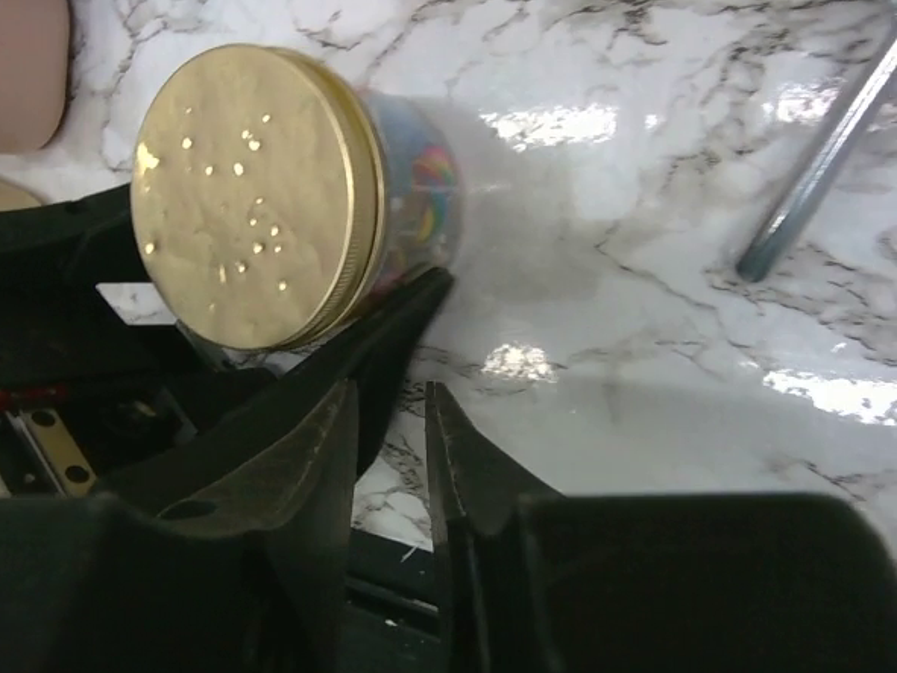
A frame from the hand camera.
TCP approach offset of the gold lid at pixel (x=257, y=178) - 4.9cm
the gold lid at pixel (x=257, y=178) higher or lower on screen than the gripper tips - Higher
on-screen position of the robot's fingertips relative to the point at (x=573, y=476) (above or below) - Above
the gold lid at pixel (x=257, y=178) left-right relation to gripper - Left
